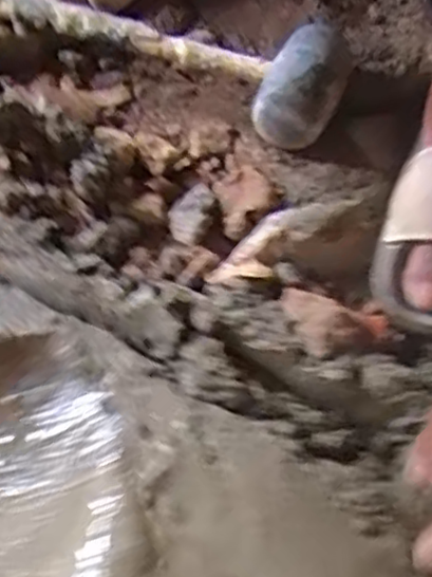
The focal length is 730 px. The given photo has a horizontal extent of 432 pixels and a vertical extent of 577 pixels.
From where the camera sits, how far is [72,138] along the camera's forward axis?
0.579m

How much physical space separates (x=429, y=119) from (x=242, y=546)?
0.345 metres

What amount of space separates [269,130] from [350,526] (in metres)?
0.305

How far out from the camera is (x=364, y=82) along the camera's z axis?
0.647 metres

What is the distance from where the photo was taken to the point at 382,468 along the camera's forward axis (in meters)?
0.491

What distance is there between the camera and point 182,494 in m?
0.451

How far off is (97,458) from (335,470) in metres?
0.223

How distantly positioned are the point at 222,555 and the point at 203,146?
0.331 metres

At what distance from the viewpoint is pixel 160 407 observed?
1.573 feet

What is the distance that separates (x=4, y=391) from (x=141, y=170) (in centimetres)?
31.5

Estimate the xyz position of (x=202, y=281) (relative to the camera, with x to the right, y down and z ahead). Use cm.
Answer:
(-1.1, -0.4, 55.3)

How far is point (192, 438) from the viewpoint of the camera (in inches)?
18.50

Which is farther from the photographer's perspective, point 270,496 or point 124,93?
point 124,93

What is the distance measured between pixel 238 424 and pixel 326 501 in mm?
75

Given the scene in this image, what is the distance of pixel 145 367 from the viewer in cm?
49.8

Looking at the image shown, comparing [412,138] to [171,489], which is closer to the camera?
[171,489]

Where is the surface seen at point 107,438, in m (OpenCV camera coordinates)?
(-0.044, 0.060, 0.290)

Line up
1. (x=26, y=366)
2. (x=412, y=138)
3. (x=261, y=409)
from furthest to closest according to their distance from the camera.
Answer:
(x=412, y=138) → (x=261, y=409) → (x=26, y=366)

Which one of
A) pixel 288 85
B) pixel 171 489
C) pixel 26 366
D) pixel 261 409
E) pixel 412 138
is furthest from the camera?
pixel 412 138

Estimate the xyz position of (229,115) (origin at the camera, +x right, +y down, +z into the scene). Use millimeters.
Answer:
(10, -142, 635)

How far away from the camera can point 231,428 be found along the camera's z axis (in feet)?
1.567

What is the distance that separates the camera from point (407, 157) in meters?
0.626
